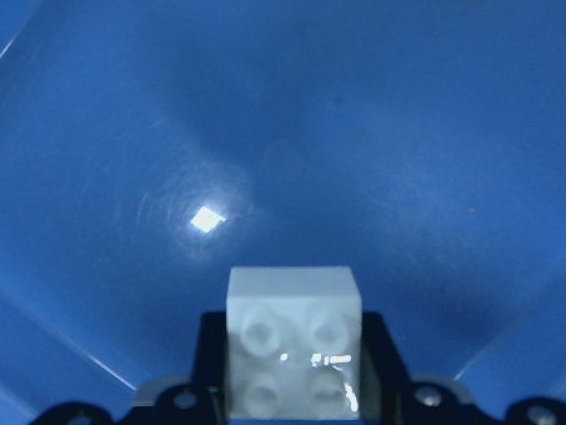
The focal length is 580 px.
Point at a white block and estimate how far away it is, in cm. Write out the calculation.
Location: (294, 318)
Edge pixels: (229, 343), (359, 343)
Span in pixels = 359 - 229 = 130 px
Actual span ≈ 3.0 cm
Depth = focal length × actual span / span in pixels = 580 × 3.0 / 130 = 13.4 cm
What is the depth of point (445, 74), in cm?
21.4
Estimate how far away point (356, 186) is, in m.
0.22
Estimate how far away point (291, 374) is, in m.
0.14
